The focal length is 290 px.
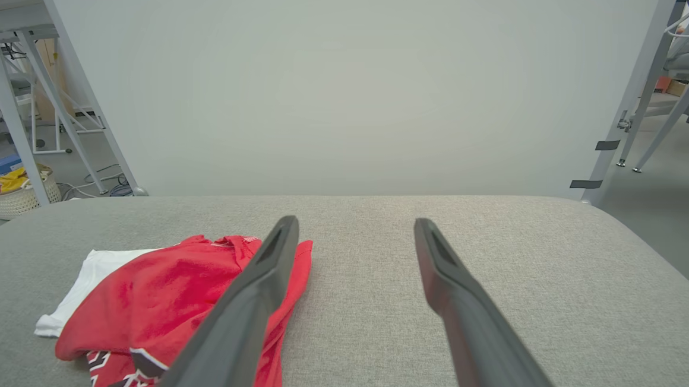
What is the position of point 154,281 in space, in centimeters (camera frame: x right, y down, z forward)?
(-15.1, 7.0, 22.8)

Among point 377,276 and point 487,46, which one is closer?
point 377,276

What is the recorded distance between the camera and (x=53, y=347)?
0.891 ft

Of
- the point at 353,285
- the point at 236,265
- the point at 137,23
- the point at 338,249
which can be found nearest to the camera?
the point at 236,265

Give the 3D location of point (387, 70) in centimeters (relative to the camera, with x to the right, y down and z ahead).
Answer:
(8.6, -24.7, 58.7)

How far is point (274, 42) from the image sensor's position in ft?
1.928

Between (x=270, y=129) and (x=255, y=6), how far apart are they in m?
0.248

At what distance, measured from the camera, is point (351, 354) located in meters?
0.252

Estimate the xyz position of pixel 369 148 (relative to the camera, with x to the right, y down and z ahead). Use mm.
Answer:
(57, -105, 678)

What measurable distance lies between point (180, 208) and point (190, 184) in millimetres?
356

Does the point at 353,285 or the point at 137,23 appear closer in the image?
the point at 353,285

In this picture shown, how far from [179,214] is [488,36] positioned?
628 mm

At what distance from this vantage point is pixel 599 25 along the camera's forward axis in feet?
1.633

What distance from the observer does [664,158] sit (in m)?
1.527

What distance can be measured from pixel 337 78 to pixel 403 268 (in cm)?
43.4

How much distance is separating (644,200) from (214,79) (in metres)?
1.735

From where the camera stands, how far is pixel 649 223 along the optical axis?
1104mm

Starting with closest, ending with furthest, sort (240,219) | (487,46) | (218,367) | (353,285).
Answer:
(218,367)
(353,285)
(240,219)
(487,46)

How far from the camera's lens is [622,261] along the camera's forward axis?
0.340 metres

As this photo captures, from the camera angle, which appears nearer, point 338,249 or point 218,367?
point 218,367

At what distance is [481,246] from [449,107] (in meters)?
0.349

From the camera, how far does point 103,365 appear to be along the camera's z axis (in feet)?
0.678

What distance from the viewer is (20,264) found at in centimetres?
38.3
